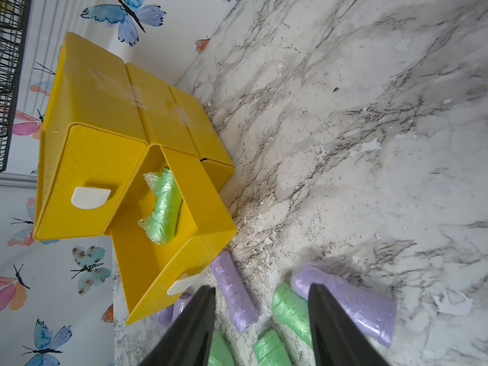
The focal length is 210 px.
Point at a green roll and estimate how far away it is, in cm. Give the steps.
Location: (160, 224)
Edge pixels: (157, 243), (164, 167)
Span in pixels = √((164 - 157)² + (243 - 167)²) = 76 px
True span ≈ 10.4 cm
Distance from the camera = focal length × true span / span in pixels = 210 × 10.4 / 76 = 28.7 cm
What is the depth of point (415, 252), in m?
0.201
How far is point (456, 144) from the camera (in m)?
0.192
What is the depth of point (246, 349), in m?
0.310
